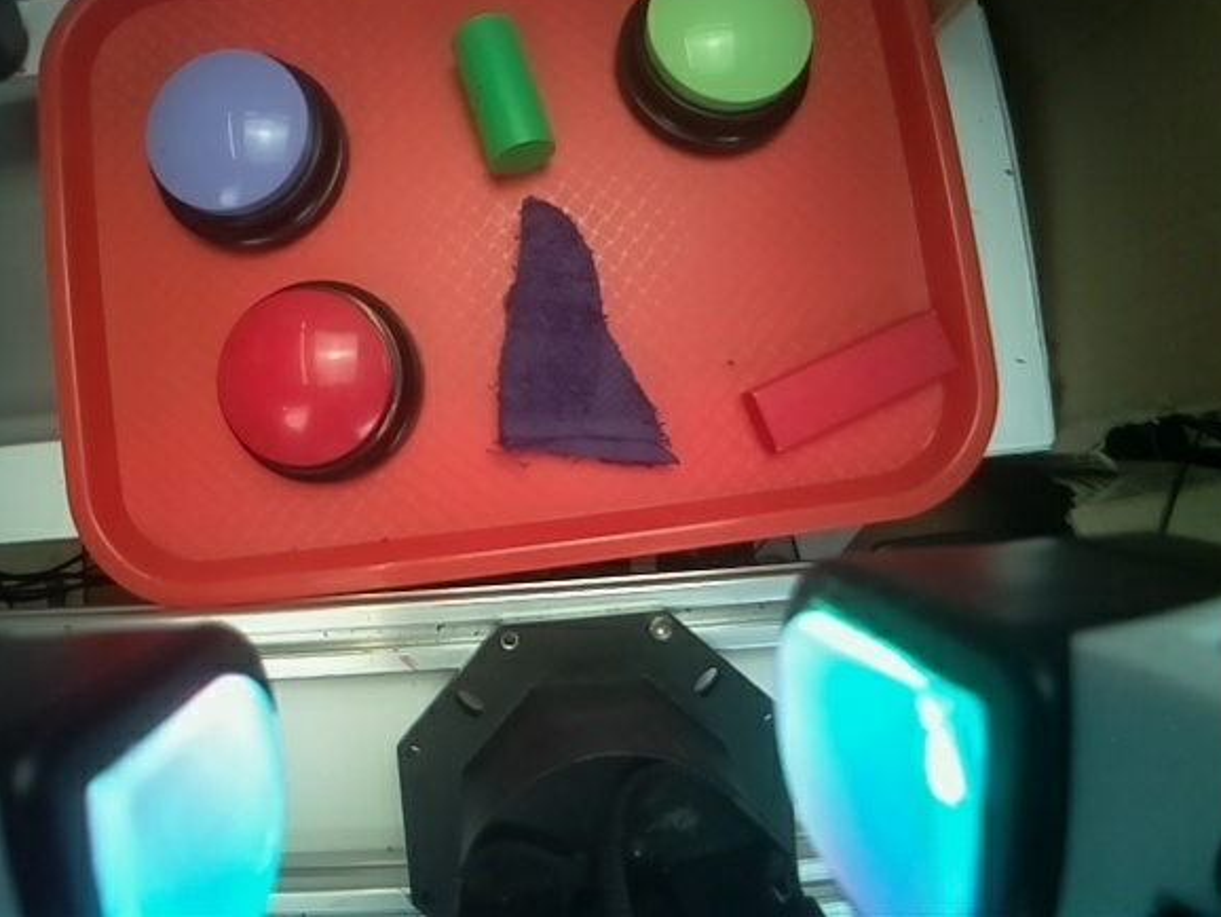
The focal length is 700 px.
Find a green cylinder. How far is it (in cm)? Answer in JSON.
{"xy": [501, 89], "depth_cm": 28.3}
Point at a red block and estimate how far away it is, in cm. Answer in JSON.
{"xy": [850, 381], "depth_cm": 29.8}
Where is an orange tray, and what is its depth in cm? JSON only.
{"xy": [108, 514], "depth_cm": 29.6}
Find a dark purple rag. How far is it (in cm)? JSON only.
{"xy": [567, 356], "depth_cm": 29.0}
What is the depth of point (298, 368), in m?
0.276
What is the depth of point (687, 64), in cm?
28.2
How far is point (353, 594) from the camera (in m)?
0.295
